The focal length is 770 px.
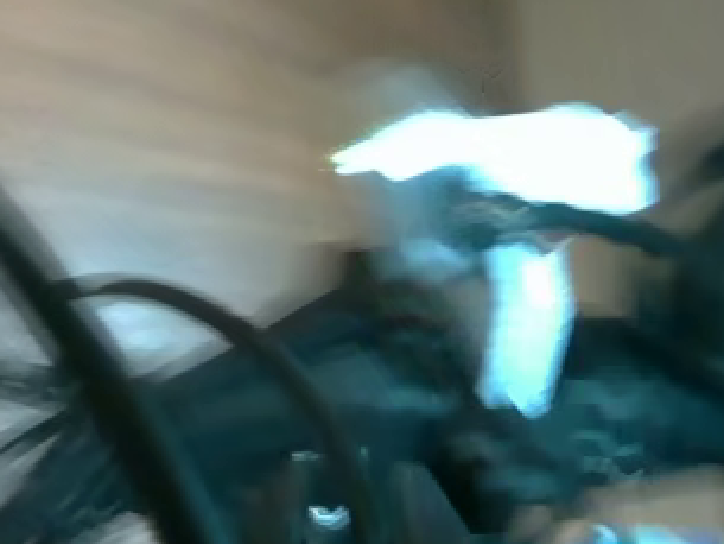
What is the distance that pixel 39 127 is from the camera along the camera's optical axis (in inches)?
15.58

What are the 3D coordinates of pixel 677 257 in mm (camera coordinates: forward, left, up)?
(202, -83, 4)

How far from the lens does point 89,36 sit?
0.426m

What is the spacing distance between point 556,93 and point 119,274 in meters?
0.732

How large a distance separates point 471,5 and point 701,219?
770mm

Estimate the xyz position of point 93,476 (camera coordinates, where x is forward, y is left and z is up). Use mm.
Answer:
(190, 65, -49)

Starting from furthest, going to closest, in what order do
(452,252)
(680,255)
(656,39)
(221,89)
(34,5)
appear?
(656,39)
(221,89)
(34,5)
(680,255)
(452,252)

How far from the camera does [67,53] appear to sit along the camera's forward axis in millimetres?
414

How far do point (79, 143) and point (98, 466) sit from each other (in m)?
0.272

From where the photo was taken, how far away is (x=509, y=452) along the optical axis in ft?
0.613

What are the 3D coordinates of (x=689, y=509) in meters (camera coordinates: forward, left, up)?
(0.914, -0.382, -0.276)

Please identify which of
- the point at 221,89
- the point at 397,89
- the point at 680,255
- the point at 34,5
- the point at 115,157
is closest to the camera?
the point at 680,255

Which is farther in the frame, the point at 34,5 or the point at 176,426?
the point at 34,5

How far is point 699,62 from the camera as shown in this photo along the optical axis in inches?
36.13

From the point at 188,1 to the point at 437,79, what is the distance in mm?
370

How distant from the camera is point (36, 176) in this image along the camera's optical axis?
39.3cm

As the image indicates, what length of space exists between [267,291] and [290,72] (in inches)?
6.79

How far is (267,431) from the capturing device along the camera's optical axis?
0.184 m

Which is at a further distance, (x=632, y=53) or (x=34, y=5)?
(x=632, y=53)

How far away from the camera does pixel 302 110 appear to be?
59.5 centimetres

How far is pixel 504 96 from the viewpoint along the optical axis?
38.18 inches

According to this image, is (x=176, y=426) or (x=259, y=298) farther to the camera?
(x=259, y=298)

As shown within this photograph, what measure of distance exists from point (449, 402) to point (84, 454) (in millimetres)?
90
